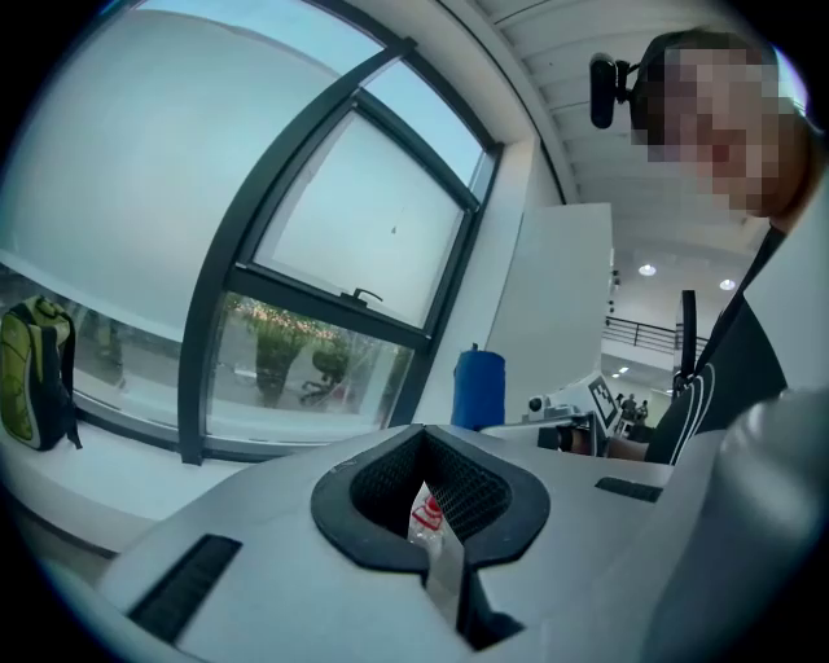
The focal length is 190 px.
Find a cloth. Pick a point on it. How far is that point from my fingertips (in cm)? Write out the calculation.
Where the fingertips would meet: at (432, 419), depth ≈ 11.0 cm
Cloth: at (477, 387), depth ≈ 16.6 cm
Ahead = object depth − fingertip depth = 16.6 − 11.0 = 5.6 cm
Right of the fingertips ≈ 4.4 cm
Down from the fingertips ≈ -0.2 cm
Distance = √(ahead² + right² + down²) = √(5.6² + 4.4² + (-0.2)²) = 7.1 cm
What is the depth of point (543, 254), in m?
0.76
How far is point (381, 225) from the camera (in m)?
0.78
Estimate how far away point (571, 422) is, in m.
0.15
